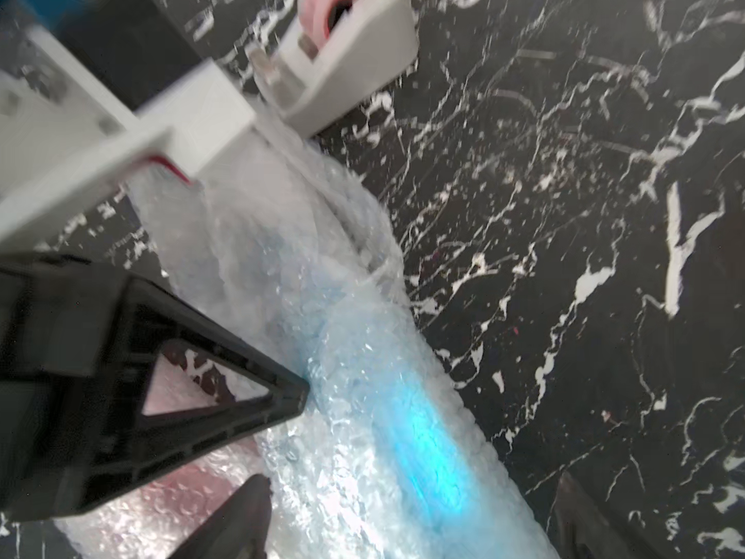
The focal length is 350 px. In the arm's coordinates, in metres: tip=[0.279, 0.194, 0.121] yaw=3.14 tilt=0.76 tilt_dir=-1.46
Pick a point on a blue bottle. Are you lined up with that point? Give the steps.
Blue bottle: at (433, 436)
Where the gripper would land if lowered straight down: (431, 462)
Gap right in the image: about 0.000 m
Gap up in the image: about 0.010 m
Image right, in the arm's axes = (cos(yaw), sin(yaw)) = (cos(3.14), sin(3.14)) = (-1.000, 0.002)
Image up, in the arm's axes = (-sin(yaw), cos(yaw)) = (-0.002, -1.000)
Move = gap right * image right + gap up * image up = 0.000 * (-1.000, 0.002) + 0.010 * (-0.002, -1.000) = (0.000, -0.010) m
Goal = tip + move = (0.279, 0.194) + (0.000, -0.010) = (0.279, 0.184) m
Distance to move = sqrt(0.000^2 + (-0.010)^2) = 0.010 m
Lined up (within 0.02 m)? 0.010 < 0.02, so yes
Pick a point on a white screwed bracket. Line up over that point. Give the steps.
White screwed bracket: at (95, 136)
Where the gripper would land if lowered straight down: (431, 462)
Gap right in the image: about -0.098 m
Gap up in the image: about 0.095 m
Image right, in the arm's axes = (cos(yaw), sin(yaw)) = (cos(3.14), sin(3.14)) = (-1.000, 0.002)
Image up, in the arm's axes = (-sin(yaw), cos(yaw)) = (-0.002, -1.000)
Move = gap right * image right + gap up * image up = -0.098 * (-1.000, 0.002) + 0.095 * (-0.002, -1.000) = (0.098, -0.095) m
Goal = tip + move = (0.279, 0.194) + (0.098, -0.095) = (0.377, 0.099) m
Distance to move = sqrt(0.098^2 + (-0.095)^2) = 0.136 m
Lined up already (within 0.02 m)? 0.136 >= 0.02, so no
